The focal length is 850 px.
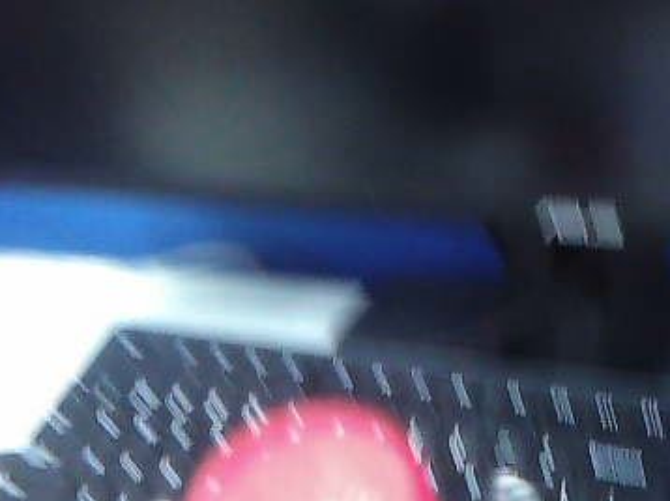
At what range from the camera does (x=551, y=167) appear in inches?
12.15

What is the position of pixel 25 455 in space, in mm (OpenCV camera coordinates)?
(-139, 92, 413)

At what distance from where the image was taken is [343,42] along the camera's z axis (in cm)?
30.5

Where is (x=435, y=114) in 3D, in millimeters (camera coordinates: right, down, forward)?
(37, -50, 311)

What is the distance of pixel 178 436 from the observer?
1.330 ft

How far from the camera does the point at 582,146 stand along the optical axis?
0.30m

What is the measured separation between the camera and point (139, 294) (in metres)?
0.56

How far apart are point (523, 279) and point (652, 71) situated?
0.465 feet

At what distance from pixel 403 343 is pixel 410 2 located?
0.22 meters

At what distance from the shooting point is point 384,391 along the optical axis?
1.333 ft

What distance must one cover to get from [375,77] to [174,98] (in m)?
0.09

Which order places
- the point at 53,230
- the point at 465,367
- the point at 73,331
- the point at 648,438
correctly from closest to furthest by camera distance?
1. the point at 648,438
2. the point at 465,367
3. the point at 73,331
4. the point at 53,230

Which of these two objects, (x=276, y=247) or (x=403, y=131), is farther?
(x=276, y=247)

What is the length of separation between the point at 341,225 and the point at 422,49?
0.24 metres

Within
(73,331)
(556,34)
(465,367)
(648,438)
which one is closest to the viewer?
(556,34)

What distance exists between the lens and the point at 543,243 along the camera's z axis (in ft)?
1.24

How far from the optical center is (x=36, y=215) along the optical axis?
605mm

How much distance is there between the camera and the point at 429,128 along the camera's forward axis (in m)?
0.32

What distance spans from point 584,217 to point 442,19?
0.09 metres

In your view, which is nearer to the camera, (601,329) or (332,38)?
(332,38)

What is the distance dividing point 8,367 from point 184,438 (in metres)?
0.16

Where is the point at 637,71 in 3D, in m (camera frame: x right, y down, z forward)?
(0.102, -0.060, 0.276)

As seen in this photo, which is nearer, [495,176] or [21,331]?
[495,176]
